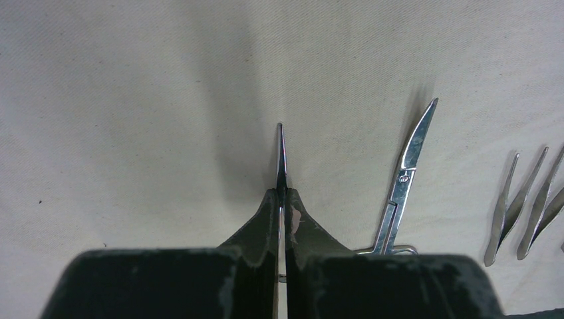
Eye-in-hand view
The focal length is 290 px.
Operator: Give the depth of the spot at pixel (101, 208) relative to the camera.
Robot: Approx. 14.6 cm
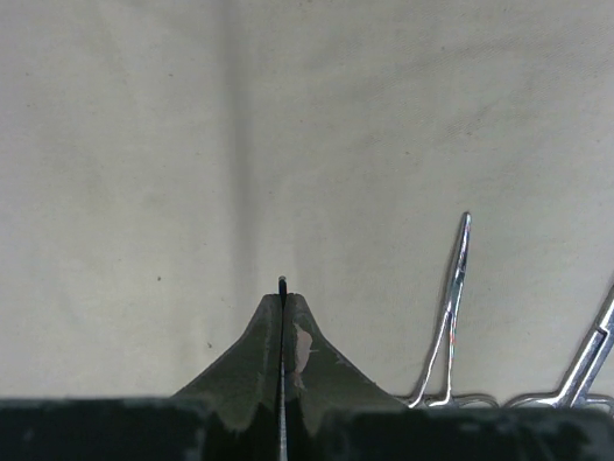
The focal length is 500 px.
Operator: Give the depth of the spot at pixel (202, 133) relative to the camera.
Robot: Approx. 16.3 cm
